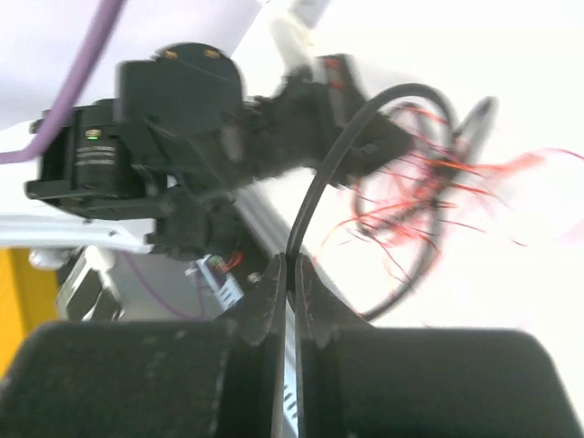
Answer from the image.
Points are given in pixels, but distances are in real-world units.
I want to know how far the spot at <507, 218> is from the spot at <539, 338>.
approx. 0.111 m

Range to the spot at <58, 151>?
approx. 0.238 m

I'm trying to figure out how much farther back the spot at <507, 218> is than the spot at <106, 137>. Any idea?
approx. 0.105 m

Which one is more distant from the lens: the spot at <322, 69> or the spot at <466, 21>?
the spot at <466, 21>

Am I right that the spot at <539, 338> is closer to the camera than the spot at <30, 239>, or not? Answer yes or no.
yes

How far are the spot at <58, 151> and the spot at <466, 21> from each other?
approx. 0.419 m

